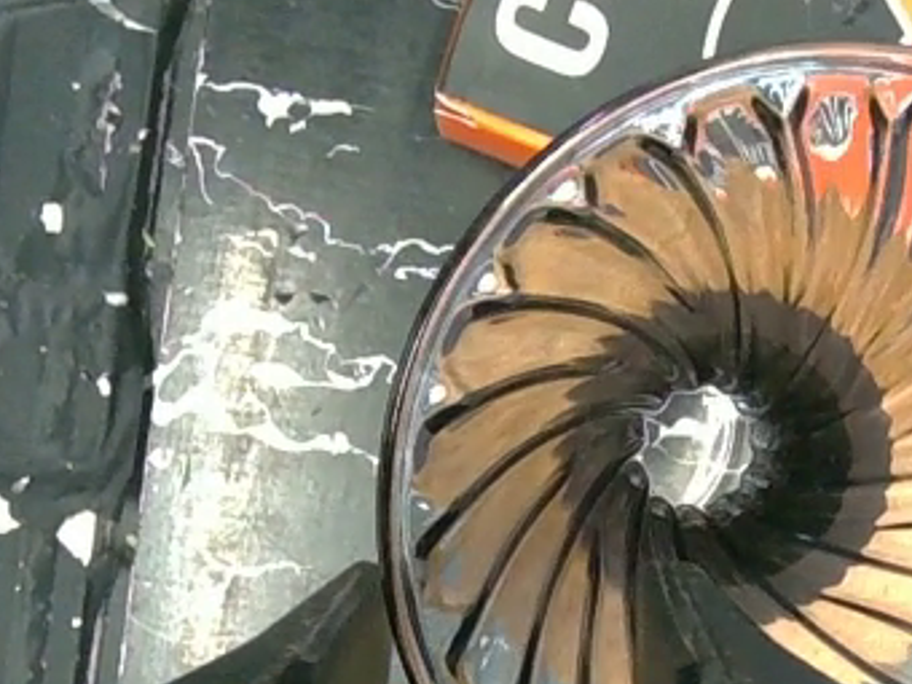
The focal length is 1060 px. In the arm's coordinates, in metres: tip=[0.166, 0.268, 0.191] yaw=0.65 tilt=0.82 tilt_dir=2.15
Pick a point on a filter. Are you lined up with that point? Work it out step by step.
Filter: pixel (787, 323)
Where the gripper would land, going straight down: (506, 554)
Offset right in the image ≈ 0.048 m
Offset up in the image ≈ 0.038 m
Image right, in the arm's axes = (cos(yaw), sin(yaw)) = (cos(0.65), sin(0.65)) = (0.796, 0.605)
Image up, in the arm's axes = (-sin(yaw), cos(yaw)) = (-0.605, 0.796)
Move = offset right · image right + offset up · image up = 0.048 · (0.796, 0.605) + 0.038 · (-0.605, 0.796) = (0.015, 0.059) m
New position = tip + move = (0.166, 0.268) + (0.015, 0.059) = (0.181, 0.327) m
Distance to move = √(0.015² + 0.059²) = 0.061 m
Lined up (within 0.02 m)? 0.061 ≥ 0.02, so no
